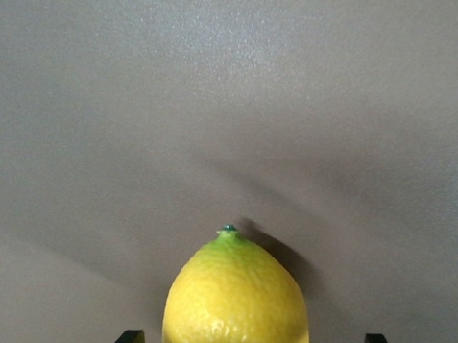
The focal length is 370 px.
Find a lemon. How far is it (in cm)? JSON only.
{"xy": [235, 338], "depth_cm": 13.2}
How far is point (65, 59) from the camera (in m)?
0.160
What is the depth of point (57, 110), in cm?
16.7
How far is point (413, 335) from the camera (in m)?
0.184
